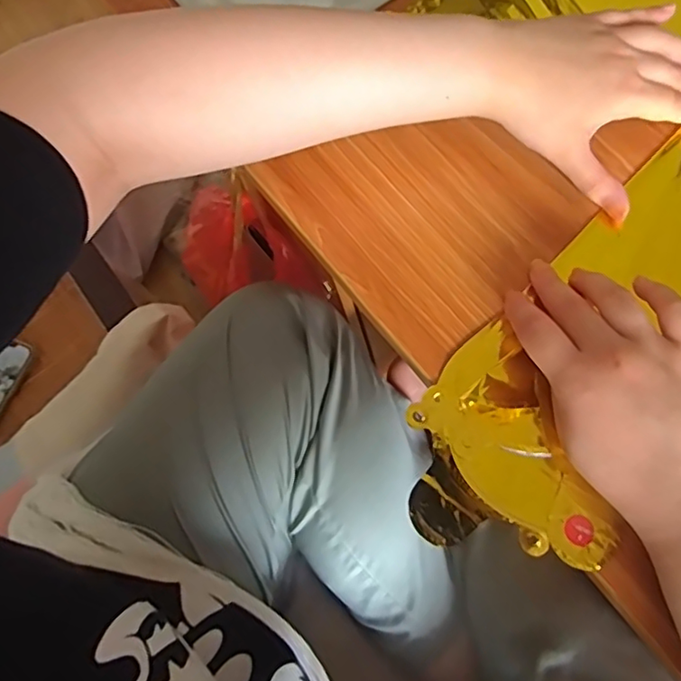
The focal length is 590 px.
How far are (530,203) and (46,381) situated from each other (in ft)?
2.06

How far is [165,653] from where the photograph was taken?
340 mm

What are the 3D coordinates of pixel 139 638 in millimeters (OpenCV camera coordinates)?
(-100, 151, 329)

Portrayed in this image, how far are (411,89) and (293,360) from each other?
0.26 metres

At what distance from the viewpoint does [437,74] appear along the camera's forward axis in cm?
32.5

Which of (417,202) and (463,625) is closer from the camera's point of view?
(417,202)

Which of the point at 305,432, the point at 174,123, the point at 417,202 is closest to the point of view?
the point at 174,123

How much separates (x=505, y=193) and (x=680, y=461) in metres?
0.20

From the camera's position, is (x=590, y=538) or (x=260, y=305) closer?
(x=590, y=538)

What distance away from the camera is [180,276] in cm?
121.7

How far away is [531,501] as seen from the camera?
12.44 inches

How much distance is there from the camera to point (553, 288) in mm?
323

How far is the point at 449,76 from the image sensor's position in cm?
32.5

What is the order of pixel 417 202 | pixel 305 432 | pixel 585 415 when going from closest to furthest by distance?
pixel 585 415 → pixel 417 202 → pixel 305 432

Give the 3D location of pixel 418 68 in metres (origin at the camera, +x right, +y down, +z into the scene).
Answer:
(0.045, -0.155, 0.323)

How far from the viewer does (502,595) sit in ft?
1.61

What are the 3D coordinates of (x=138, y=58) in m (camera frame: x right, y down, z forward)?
(-0.095, -0.137, 0.293)

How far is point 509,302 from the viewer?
1.128ft

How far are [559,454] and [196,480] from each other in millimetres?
320

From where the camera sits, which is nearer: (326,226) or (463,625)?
(326,226)

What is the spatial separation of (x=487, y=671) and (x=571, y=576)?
105 millimetres

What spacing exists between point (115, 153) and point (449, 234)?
19.6 cm

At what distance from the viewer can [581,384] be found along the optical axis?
0.28 metres
